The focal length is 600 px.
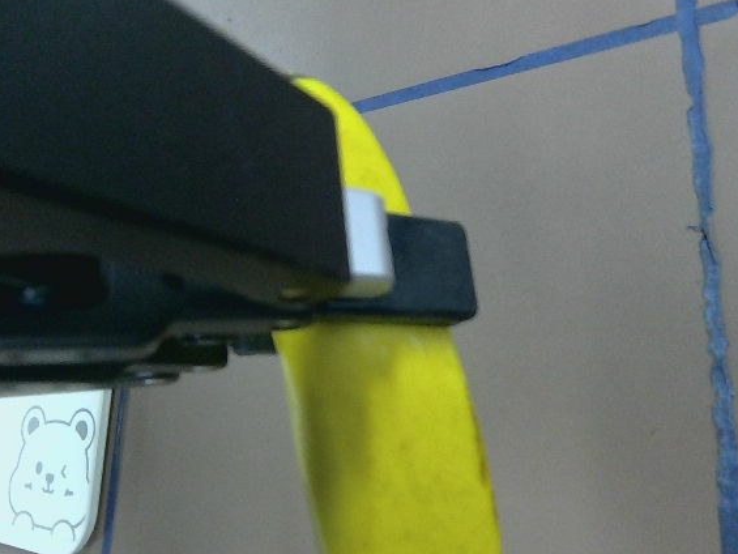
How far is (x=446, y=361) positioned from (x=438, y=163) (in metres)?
0.26

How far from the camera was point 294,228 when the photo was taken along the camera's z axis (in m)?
0.07

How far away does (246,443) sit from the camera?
394 millimetres

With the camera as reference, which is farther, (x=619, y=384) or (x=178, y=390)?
(x=178, y=390)

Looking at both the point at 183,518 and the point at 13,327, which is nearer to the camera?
the point at 13,327

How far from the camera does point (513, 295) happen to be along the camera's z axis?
0.32 m

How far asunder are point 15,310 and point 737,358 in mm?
283

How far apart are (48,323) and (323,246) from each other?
0.04m

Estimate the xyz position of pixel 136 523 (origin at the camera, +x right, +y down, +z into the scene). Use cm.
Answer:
(-16.7, 17.7, 42.9)

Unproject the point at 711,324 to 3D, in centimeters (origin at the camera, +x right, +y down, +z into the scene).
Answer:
(15.4, 2.1, 27.5)

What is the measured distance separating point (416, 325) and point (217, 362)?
0.04m

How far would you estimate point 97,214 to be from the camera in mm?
50

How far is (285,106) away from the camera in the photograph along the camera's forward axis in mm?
69

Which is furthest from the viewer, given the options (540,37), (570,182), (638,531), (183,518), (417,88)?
(183,518)

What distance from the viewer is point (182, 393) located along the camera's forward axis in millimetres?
432

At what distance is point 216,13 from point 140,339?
19.11 inches

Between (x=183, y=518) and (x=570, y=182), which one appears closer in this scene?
(x=570, y=182)

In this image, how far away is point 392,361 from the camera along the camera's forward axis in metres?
0.11

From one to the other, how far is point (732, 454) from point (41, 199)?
29.2cm

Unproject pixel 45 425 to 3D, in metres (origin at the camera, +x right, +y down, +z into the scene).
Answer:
(-0.274, 0.125, 0.503)

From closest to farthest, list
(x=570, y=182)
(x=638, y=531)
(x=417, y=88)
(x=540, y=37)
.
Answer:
(x=638, y=531), (x=570, y=182), (x=540, y=37), (x=417, y=88)

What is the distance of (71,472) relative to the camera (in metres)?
0.47

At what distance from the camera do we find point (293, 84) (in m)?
0.07
